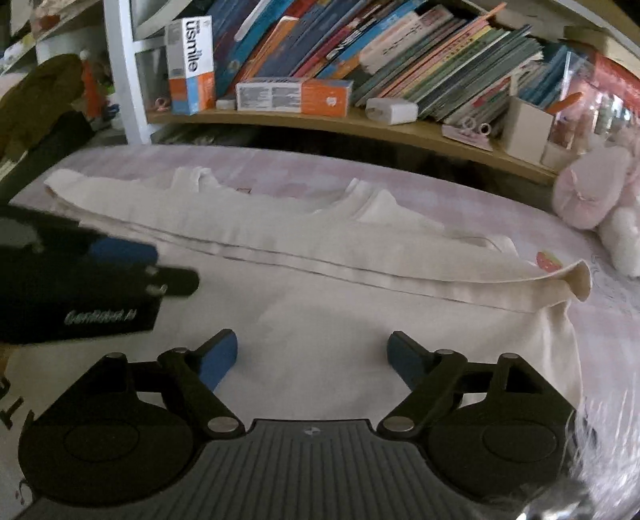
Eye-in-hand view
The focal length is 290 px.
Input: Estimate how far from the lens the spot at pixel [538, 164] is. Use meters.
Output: 0.283 m
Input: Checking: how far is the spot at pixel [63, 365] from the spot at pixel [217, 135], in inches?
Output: 16.4 in
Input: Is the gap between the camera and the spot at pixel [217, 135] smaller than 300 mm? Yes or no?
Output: no
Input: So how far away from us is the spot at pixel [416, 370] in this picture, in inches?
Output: 4.0 in
